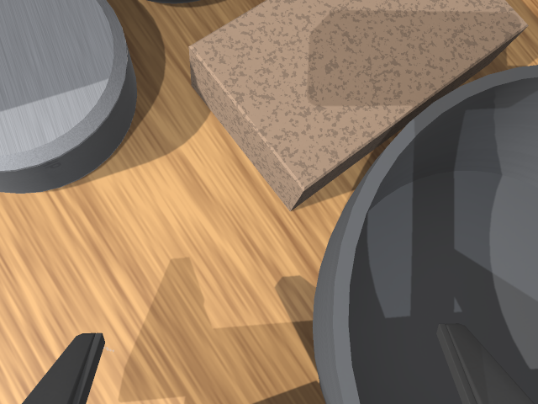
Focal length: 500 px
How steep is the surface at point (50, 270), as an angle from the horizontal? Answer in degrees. Roughly 0°.
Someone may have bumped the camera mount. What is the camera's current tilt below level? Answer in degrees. Roughly 74°.
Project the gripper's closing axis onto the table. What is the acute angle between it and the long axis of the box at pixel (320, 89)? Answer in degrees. Roughly 36°.
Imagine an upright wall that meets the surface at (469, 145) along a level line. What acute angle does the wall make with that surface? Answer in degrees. Roughly 10°.
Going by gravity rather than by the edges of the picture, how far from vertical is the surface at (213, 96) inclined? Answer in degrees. Roughly 0°.
